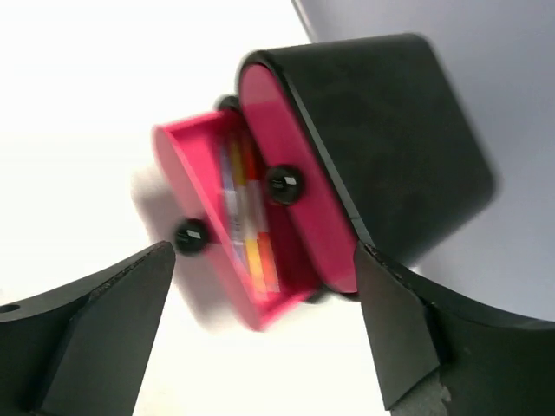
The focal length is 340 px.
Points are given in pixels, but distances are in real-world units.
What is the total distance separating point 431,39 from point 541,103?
0.137 metres

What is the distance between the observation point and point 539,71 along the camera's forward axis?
0.316 meters

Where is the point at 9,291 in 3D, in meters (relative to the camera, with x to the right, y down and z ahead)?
(-0.216, 0.063, 0.270)

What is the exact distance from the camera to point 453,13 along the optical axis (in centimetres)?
35.8

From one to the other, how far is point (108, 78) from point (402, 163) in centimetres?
30.7

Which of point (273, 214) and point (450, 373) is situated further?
point (273, 214)

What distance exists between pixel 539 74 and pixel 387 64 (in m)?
0.162

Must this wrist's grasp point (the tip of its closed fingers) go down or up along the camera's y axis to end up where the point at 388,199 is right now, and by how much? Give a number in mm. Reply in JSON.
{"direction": "up", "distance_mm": 26}

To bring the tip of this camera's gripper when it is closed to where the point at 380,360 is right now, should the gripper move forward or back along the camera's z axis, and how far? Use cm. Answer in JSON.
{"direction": "back", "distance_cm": 3.4}

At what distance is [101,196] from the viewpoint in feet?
1.054

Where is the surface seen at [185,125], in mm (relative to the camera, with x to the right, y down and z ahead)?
(-73, -70, 268)

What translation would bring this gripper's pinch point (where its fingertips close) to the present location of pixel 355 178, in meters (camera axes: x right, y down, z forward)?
(0.059, -0.040, 0.079)

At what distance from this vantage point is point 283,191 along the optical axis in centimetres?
23.4

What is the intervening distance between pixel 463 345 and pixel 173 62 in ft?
1.370

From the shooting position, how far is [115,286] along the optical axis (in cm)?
9.8

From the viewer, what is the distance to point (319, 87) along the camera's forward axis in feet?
0.768

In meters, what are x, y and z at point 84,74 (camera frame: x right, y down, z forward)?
(-0.197, -0.141, 0.343)

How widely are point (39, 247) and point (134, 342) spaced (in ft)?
0.773

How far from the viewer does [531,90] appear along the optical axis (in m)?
0.326

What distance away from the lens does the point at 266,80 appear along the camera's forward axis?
0.235 metres

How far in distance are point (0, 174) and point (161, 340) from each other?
0.201m

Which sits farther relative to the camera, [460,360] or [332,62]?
[332,62]

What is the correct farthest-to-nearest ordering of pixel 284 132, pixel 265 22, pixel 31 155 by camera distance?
1. pixel 265 22
2. pixel 31 155
3. pixel 284 132

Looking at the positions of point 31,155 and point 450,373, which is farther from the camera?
point 31,155

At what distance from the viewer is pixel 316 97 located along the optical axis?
0.757ft

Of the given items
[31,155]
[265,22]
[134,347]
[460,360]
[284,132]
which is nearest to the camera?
[460,360]

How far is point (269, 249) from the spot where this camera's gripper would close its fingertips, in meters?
0.150
